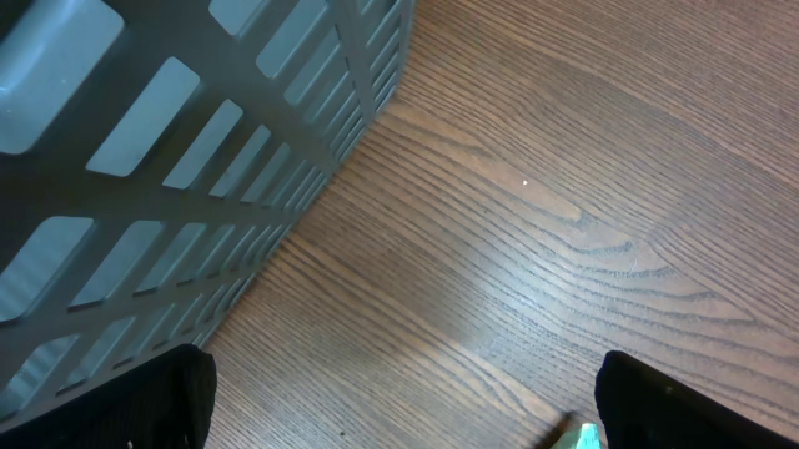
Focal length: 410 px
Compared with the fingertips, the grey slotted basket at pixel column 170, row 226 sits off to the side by 72 millimetres left.
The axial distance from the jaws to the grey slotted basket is 43 millimetres.
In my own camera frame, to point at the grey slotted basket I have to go up.
